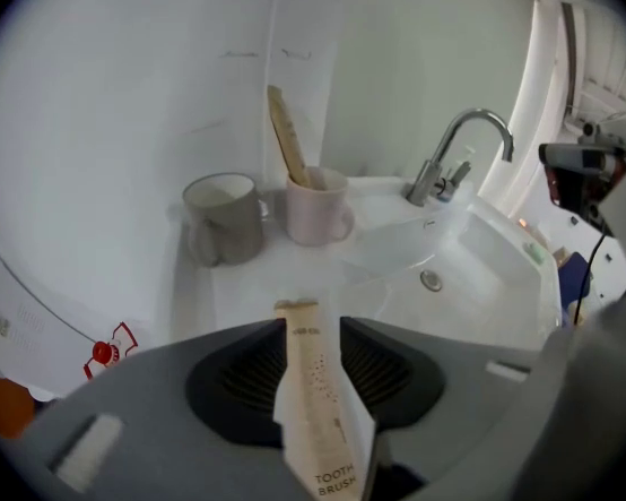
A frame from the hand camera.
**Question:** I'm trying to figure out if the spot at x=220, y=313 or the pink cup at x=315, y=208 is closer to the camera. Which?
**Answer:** spot at x=220, y=313

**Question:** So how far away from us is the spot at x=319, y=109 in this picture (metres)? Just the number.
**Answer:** 0.209

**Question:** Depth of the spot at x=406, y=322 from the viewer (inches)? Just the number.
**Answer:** 12.3

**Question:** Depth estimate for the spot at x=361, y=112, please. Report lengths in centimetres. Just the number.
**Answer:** 35.6

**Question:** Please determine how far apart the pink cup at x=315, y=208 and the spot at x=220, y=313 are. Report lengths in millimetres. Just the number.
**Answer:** 159

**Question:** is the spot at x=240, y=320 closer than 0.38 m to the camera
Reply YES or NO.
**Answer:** YES

